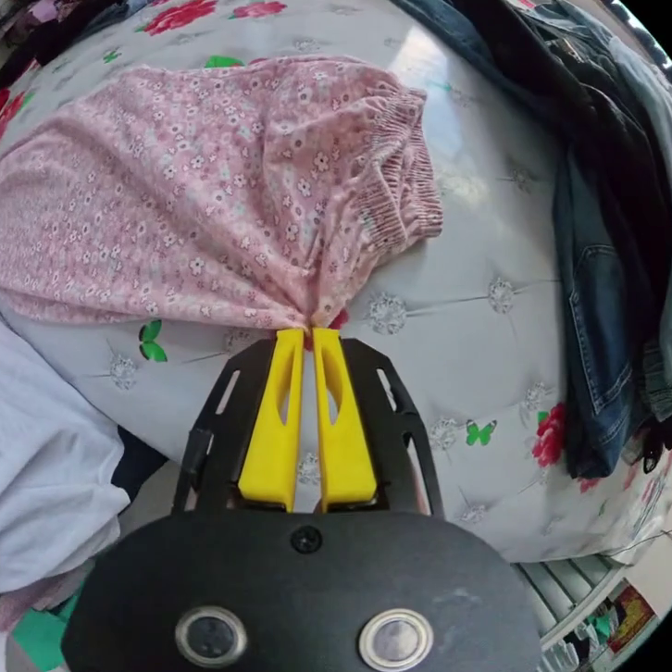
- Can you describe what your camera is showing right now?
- A gripper with yellow fingers is holding the edge of a pink floral garment with a gathered band. The garment lies on a pale sheet printed with red flowers and green butterflies. Dark jeans are on the right, and a white garment is on the left.
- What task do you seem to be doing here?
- Handling or folding clothes
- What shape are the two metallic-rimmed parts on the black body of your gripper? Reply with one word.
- Round
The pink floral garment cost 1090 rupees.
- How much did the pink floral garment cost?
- The pink floral garment cost 1090 rupees.
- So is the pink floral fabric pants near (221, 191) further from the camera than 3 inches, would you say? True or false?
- True
